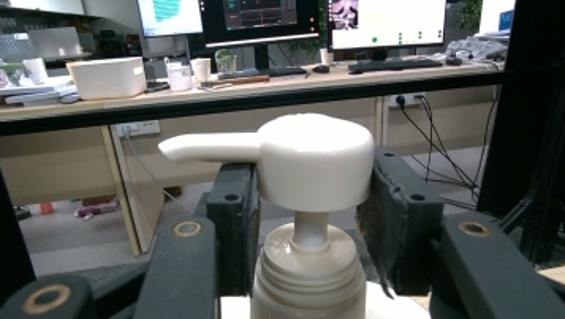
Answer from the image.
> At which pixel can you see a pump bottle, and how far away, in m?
(x=310, y=273), 0.09 m
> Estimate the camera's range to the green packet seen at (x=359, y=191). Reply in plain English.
I'd need a view that shows the green packet, and this one doesn't.
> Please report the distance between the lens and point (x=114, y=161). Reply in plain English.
That's 1.41 m.
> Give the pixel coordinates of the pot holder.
The camera can't see the pot holder from here.
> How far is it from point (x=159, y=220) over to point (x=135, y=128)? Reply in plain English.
They're about 0.63 m apart.
